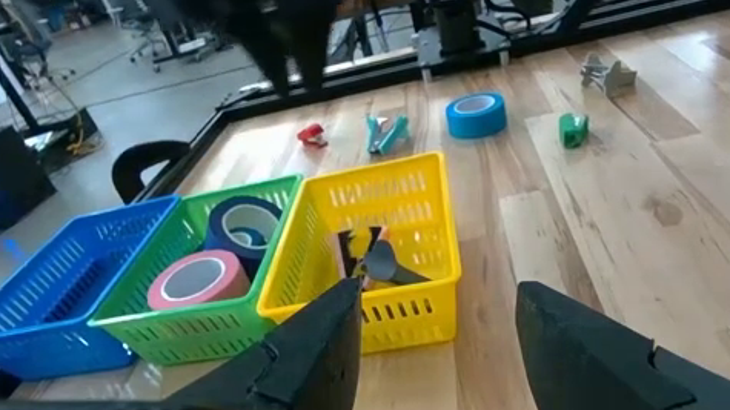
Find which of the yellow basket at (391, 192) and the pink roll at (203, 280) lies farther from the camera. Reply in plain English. Measured from the camera, the farther of the yellow basket at (391, 192) and the pink roll at (203, 280) is the yellow basket.
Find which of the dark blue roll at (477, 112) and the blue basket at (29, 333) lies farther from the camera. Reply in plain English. Measured from the camera, the farther of the dark blue roll at (477, 112) and the blue basket at (29, 333) is the dark blue roll.
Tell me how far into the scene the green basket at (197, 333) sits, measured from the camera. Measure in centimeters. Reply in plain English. Relative to the camera, the green basket at (197, 333) sits at a depth of 30.2 centimeters.
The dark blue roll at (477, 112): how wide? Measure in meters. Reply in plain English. The width of the dark blue roll at (477, 112) is 0.058 meters.
